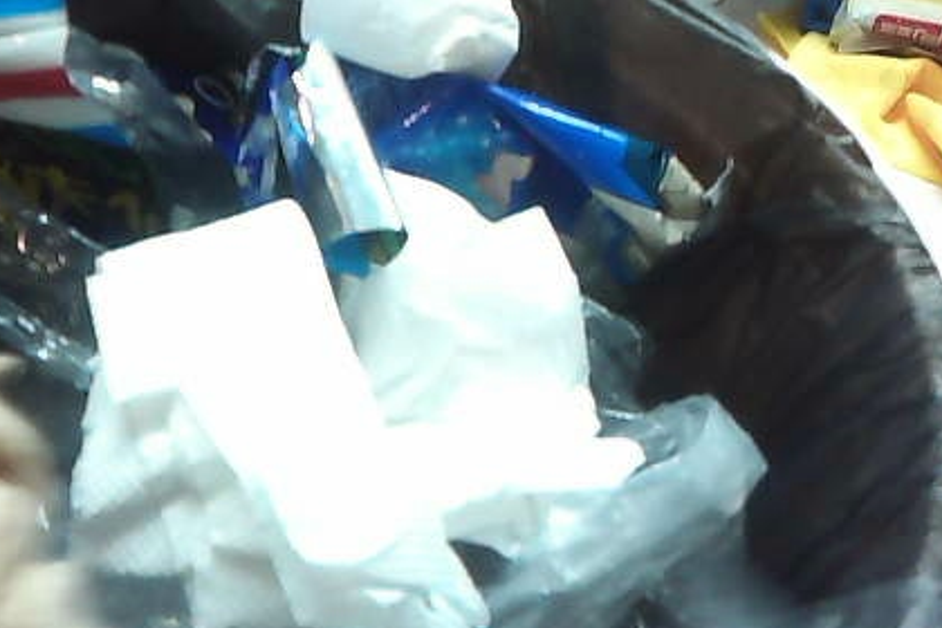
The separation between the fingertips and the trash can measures 135 mm.
